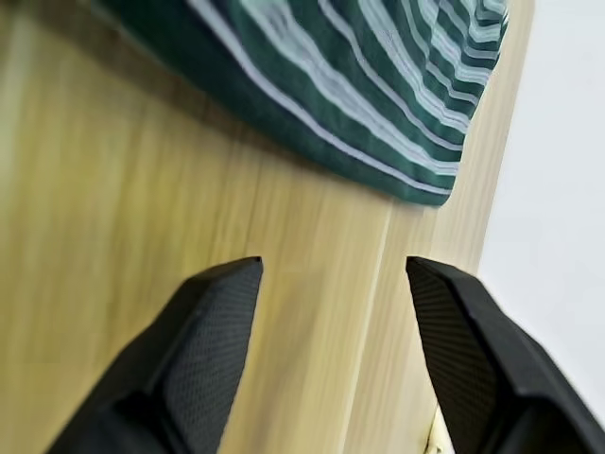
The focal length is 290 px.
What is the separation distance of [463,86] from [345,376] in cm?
25.3

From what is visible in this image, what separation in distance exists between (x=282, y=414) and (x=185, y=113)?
154mm

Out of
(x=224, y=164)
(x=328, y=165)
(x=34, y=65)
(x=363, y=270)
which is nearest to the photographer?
(x=34, y=65)

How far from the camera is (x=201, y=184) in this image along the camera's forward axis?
0.096 meters

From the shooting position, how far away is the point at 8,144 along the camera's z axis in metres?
0.066

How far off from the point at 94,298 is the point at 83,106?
5.3 centimetres

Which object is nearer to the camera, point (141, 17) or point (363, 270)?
point (141, 17)

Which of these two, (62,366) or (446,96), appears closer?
(62,366)

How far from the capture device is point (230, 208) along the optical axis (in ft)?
0.347

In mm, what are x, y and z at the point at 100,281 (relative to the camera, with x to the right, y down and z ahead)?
(-60, 11, 84)

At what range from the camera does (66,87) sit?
72mm

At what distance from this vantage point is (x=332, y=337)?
18.6 centimetres

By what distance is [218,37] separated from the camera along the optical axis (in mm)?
82

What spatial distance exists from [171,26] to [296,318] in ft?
0.417

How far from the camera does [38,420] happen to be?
0.079m

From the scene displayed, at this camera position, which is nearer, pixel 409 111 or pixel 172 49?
pixel 172 49

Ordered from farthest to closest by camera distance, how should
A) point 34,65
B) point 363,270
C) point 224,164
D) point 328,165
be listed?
point 363,270
point 328,165
point 224,164
point 34,65

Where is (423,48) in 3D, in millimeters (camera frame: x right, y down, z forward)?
(71, -119, 175)

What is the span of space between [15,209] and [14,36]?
0.132 ft

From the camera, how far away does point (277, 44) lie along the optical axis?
3.77 inches

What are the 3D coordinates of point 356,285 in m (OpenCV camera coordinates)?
(0.035, 0.029, 0.196)

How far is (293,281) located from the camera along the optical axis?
0.143m

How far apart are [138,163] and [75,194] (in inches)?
0.71
